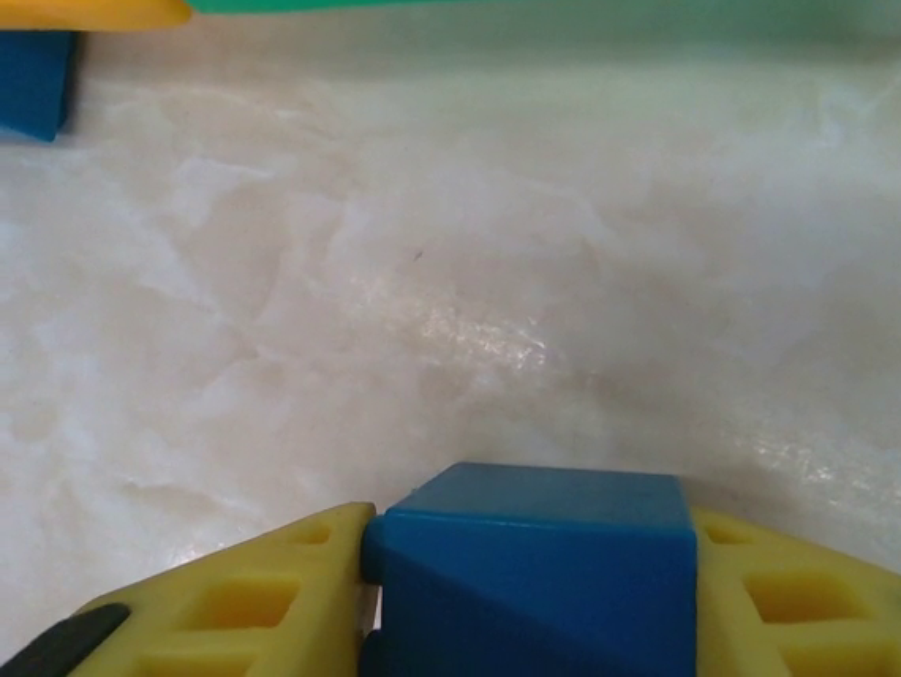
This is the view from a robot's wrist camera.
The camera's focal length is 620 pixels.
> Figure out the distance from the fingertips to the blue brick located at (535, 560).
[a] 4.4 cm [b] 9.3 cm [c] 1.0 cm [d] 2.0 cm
[d]
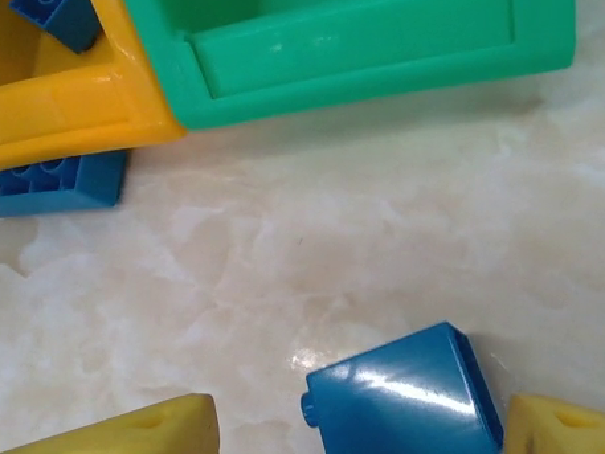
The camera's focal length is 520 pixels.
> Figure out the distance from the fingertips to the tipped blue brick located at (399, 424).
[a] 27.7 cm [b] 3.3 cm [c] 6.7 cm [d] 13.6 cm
[b]
